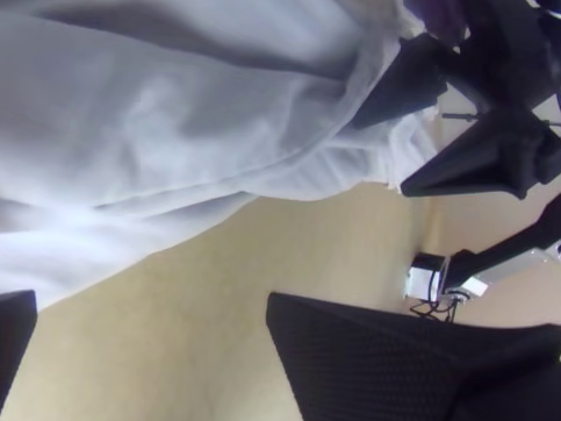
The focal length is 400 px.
* **depth to the spot at pixel (346, 401):** 77 millimeters
* **estimated depth of the spot at pixel (213, 28):** 199 millimeters
* **depth separation the spot at pixel (88, 25) to the spot at pixel (361, 29):** 177 millimeters
* **greater camera distance (the spot at pixel (129, 378), the spot at pixel (241, 306)):** The spot at pixel (241, 306)
* **depth at the spot at pixel (469, 52):** 242 millimeters
